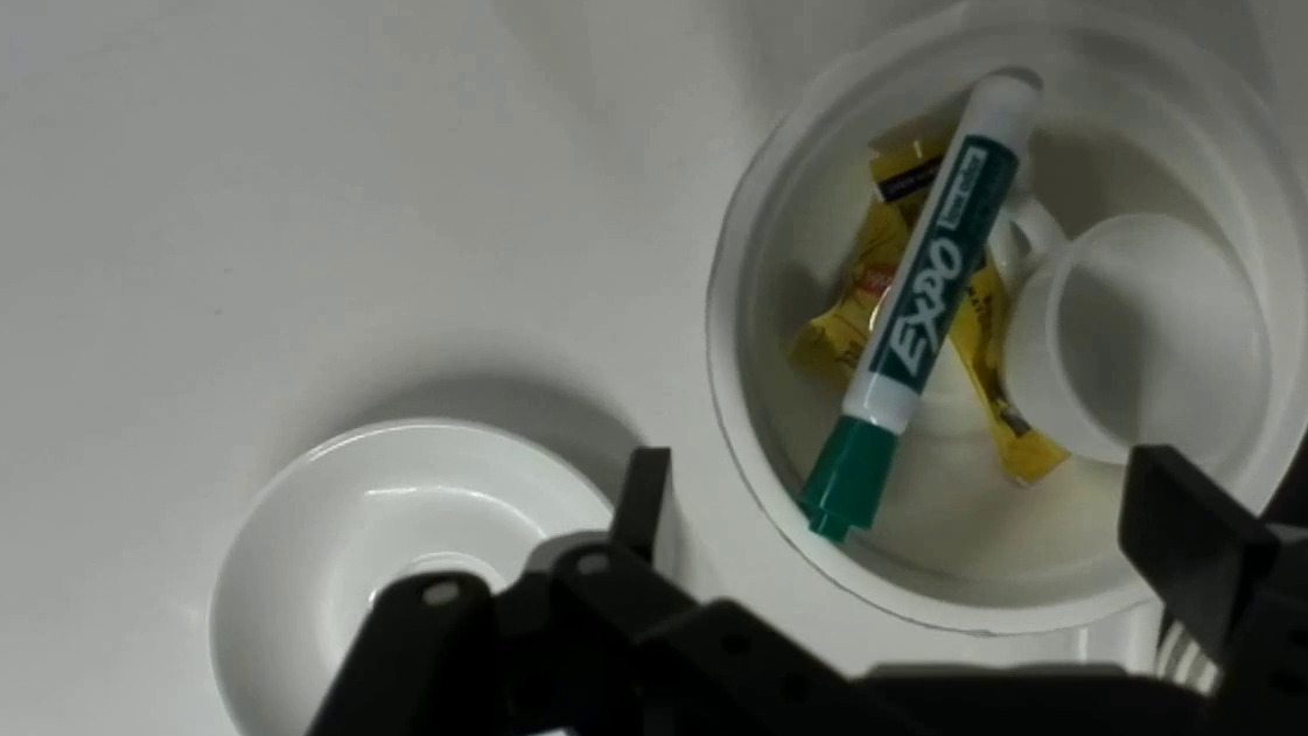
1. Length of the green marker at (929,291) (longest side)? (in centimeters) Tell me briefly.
11.7 centimetres or so.
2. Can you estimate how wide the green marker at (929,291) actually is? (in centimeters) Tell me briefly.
1.6 centimetres wide.
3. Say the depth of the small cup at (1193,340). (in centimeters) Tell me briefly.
20.3 centimetres or so.
